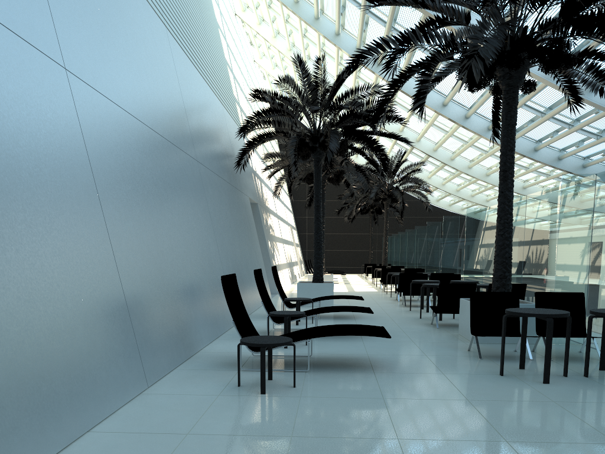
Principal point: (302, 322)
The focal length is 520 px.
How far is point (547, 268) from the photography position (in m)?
9.61

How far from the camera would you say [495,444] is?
385 cm

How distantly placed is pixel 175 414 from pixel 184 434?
55 cm

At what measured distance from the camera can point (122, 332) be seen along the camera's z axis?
510 cm

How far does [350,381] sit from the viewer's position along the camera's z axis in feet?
18.9

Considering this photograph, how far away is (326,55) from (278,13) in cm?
271

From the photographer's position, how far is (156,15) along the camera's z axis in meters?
9.19

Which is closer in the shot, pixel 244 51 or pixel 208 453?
pixel 208 453

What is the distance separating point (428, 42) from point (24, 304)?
7572 millimetres

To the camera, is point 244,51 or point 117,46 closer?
point 117,46

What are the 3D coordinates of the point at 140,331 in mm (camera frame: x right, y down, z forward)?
(-1745, 91, 5543)

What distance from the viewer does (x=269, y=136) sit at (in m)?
13.9

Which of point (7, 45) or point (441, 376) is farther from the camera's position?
point (441, 376)

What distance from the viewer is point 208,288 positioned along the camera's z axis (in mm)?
8811

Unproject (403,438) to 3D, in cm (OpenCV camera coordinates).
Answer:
(78, 89, 397)

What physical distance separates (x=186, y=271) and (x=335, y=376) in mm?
3064

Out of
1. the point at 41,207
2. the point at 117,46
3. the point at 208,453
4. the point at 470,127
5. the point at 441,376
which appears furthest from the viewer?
the point at 470,127

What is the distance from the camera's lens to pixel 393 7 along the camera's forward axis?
14773 mm

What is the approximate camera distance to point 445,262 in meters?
16.5

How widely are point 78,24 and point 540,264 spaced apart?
8.52 meters

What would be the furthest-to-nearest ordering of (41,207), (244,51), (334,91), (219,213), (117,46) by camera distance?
(244,51), (334,91), (219,213), (117,46), (41,207)

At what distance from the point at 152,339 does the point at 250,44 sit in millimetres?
30097

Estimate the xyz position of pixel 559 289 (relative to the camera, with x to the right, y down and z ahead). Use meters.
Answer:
(4.04, -0.52, 8.11)
